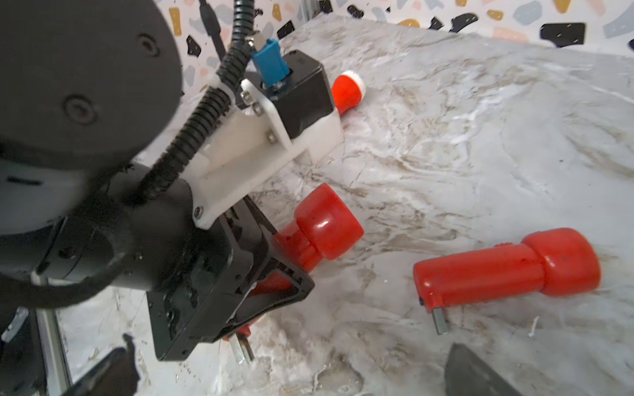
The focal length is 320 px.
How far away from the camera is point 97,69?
0.064 meters

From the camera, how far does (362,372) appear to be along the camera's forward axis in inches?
10.22

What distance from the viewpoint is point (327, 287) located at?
0.308 m

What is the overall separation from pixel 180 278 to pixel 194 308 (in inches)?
0.70

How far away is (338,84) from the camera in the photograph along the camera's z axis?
18.07 inches

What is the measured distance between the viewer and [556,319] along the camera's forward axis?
26.3cm

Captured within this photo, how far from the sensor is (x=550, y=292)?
0.257 metres

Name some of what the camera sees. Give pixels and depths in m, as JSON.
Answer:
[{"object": "plug", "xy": [242, 348], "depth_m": 0.225}]

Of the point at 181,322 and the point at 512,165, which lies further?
the point at 512,165

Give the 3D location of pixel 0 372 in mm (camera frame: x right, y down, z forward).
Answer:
(-312, 160, 295)

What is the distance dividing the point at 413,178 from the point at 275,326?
21.4 centimetres

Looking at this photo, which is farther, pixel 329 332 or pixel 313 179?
pixel 313 179

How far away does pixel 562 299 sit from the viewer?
27.1cm

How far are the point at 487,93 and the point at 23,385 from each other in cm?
61.0

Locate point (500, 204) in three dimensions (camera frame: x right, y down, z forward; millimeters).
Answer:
(180, 5, 335)

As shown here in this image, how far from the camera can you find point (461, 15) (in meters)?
0.587

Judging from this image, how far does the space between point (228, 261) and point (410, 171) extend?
290 millimetres

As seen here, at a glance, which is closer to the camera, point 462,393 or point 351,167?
point 462,393
